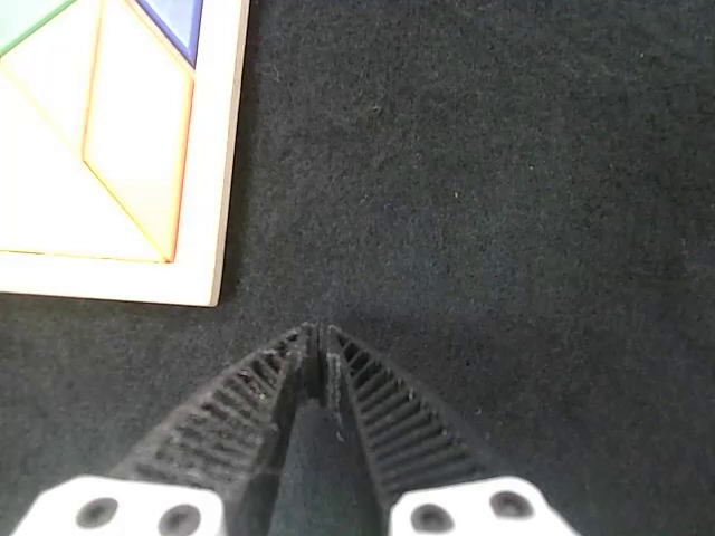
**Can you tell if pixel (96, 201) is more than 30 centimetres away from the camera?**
nope

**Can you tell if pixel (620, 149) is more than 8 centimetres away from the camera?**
yep

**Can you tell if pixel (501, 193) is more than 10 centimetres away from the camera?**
yep

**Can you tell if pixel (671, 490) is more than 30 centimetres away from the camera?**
nope

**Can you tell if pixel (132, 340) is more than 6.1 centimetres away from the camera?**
yep

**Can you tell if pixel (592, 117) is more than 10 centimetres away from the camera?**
yep

